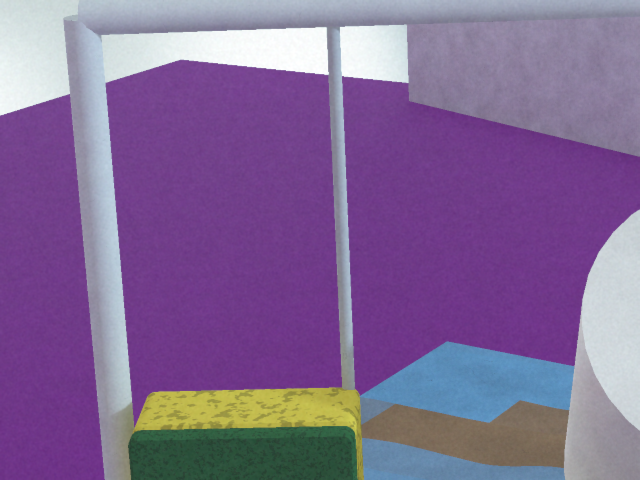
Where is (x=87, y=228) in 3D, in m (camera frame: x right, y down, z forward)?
(-0.067, -0.003, 0.502)

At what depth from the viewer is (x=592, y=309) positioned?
1.559 feet

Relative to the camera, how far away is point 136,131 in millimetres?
5607

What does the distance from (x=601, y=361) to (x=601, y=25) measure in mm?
4692

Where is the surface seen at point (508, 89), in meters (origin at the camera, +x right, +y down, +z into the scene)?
(0.585, -0.467, 5.434)

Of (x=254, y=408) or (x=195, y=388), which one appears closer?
(x=254, y=408)

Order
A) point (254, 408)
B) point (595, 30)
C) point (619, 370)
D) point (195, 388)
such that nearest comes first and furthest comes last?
point (619, 370) < point (254, 408) < point (195, 388) < point (595, 30)

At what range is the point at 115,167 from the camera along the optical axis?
204.55 inches

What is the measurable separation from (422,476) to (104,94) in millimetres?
553

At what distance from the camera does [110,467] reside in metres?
0.524

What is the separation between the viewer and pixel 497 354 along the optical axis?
1.177 metres

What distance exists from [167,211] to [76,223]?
0.816ft

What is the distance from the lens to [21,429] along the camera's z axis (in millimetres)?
3373

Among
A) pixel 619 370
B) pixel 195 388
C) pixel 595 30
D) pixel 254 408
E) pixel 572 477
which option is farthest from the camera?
pixel 595 30

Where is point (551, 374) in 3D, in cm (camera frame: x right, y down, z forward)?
(15.1, 8.8, 113.9)

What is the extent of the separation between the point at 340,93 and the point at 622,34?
4.621 meters

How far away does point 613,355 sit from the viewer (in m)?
0.468

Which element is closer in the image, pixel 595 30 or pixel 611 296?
pixel 611 296

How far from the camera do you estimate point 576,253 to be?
4.238 m

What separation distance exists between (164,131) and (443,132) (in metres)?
0.896

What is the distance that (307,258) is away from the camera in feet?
14.088

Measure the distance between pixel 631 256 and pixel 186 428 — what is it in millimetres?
134

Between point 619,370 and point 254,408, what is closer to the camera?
point 619,370
